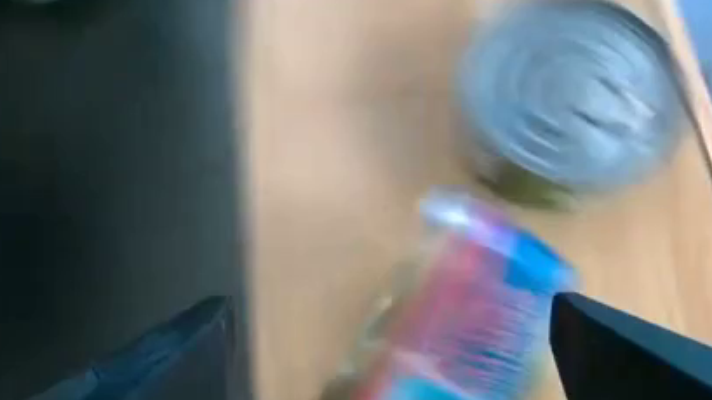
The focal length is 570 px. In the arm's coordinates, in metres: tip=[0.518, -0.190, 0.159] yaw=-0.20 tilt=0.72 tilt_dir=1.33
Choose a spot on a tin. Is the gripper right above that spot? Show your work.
Tin: pixel (450, 359)
Going straight down, the gripper lands at: (361, 384)
Gap right in the image ≈ 0.017 m
Gap up in the image ≈ -0.003 m
Image right, in the arm's axes = (cos(yaw), sin(yaw)) = (cos(-0.20), sin(-0.20)) = (0.980, -0.199)
Image up, in the arm's axes = (-sin(yaw), cos(yaw)) = (0.199, 0.980)
Move = gap right × image right + gap up × image up = 0.017 × (0.980, -0.199) + (-0.003) × (0.199, 0.980) = (0.016, -0.006) m
Goal = tip + move = (0.518, -0.190) + (0.016, -0.006) = (0.534, -0.196) m
Distance to move = √(0.016² + (-0.006)²) = 0.017 m
Lined up (within 0.02 m)? 0.017 < 0.02, so yes
